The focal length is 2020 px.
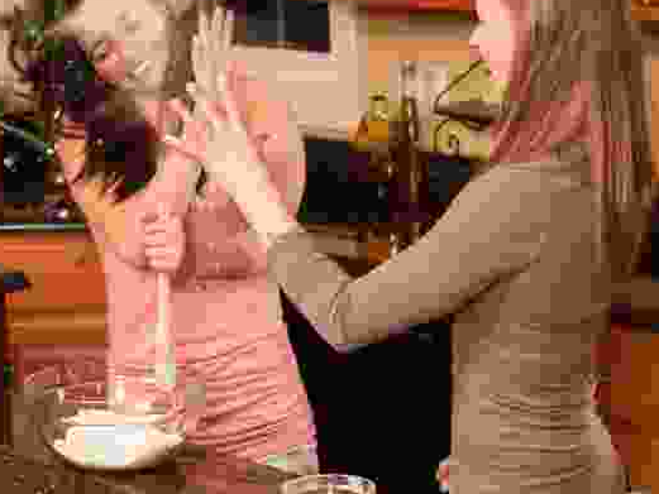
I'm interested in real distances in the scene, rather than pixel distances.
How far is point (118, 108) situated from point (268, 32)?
264 centimetres

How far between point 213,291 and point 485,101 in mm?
1926

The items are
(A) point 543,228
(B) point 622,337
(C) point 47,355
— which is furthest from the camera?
(C) point 47,355

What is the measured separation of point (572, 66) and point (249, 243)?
0.79 metres

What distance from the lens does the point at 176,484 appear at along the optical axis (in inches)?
102

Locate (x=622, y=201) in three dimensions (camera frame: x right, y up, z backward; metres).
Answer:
(0.36, 0.06, -2.49)

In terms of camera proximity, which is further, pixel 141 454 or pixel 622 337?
pixel 622 337

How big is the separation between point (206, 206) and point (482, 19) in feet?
2.51

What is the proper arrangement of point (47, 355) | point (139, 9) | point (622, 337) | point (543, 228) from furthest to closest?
1. point (47, 355)
2. point (622, 337)
3. point (139, 9)
4. point (543, 228)

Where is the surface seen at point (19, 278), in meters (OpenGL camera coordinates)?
(-0.49, -0.05, -3.17)

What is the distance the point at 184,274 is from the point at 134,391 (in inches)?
18.8

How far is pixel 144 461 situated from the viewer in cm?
259

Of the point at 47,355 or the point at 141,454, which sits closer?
the point at 141,454

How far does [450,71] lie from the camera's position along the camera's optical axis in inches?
198

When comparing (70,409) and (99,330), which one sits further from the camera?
(99,330)

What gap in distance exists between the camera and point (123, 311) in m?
3.15

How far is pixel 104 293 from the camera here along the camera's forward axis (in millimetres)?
5077

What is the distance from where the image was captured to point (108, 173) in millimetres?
3136

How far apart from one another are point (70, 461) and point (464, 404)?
511 mm

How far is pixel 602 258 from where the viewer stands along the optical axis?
8.16 ft

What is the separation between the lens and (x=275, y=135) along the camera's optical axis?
3.12 m

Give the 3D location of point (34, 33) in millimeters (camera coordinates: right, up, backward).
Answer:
(-828, 601, -5648)

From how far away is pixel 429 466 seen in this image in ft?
14.5
